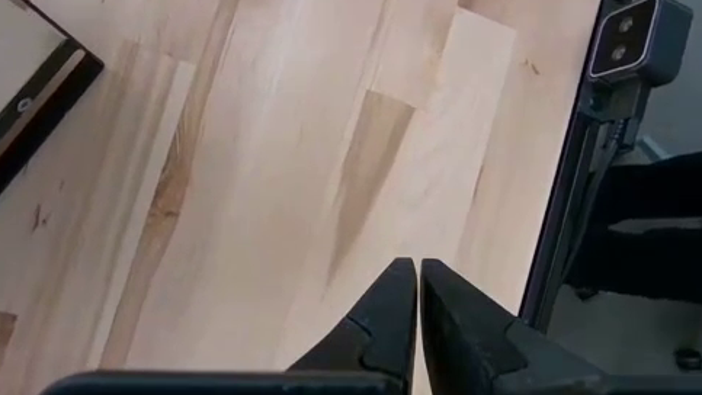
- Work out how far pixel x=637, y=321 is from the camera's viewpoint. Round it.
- 124 centimeters
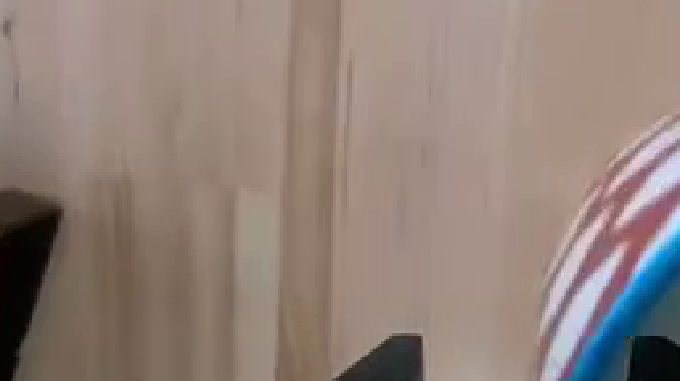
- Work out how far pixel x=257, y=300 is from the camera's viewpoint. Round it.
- 18 centimeters
